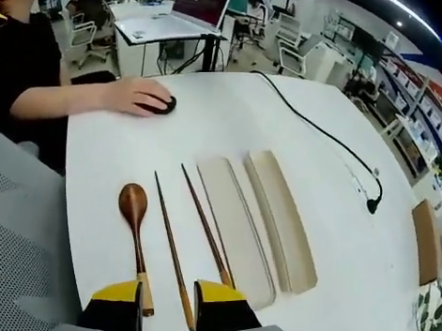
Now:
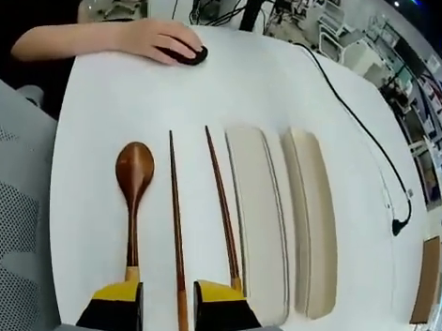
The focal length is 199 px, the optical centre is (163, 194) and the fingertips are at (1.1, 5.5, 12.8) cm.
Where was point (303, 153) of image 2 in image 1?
[263, 169]
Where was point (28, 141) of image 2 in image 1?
[37, 193]
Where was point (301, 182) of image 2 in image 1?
[264, 192]
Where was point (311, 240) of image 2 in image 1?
[280, 237]
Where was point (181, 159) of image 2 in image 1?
[166, 191]
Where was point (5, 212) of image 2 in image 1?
[17, 259]
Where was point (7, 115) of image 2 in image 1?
[16, 170]
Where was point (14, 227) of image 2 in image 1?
[26, 272]
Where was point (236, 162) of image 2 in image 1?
[208, 187]
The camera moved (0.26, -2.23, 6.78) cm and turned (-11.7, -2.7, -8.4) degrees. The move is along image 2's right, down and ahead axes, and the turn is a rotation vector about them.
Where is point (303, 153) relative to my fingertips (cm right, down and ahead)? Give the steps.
Same point in image 1: (263, 169)
Lens distortion: too large to triangulate
Depth ≈ 20.8 cm
Right of the camera ≈ 18.1 cm
Down from the camera ≈ -5.3 cm
From the fingertips = (right, down, depth) - fingertips = (18.1, -5.3, 20.8) - (1.1, 5.5, 12.8) = (17.0, -10.8, 8.0) cm
Would closing now pinch that exact spot? no
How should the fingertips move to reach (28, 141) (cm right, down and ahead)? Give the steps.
Same point in image 1: (37, 193)
Lens distortion: too large to triangulate
Depth ≈ 20.6 cm
Right of the camera ≈ -17.4 cm
Down from the camera ≈ -6.9 cm
From the fingertips = (right, down, depth) - fingertips = (-17.4, -6.9, 20.6) - (1.1, 5.5, 12.8) = (-18.5, -12.4, 7.8) cm
Would closing now pinch that exact spot? no
